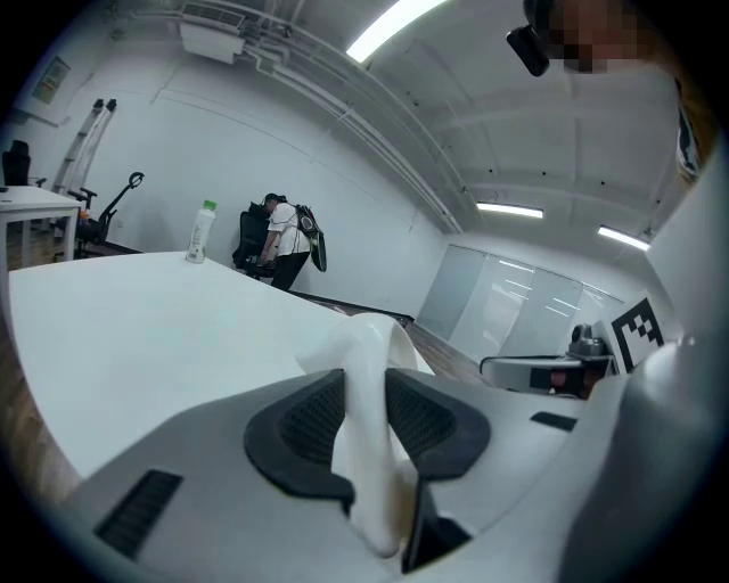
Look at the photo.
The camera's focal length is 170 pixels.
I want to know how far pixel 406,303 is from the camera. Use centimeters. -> 451.5 cm from the camera.
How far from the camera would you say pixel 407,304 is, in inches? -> It's roughly 179.3 in from the lens.
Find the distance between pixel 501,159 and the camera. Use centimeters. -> It's roughly 218.8 cm from the lens.
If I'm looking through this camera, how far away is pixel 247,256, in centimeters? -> I'd estimate 184.0 cm.
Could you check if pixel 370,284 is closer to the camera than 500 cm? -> Yes
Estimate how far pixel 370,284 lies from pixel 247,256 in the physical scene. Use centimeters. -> They're about 235.1 cm apart.
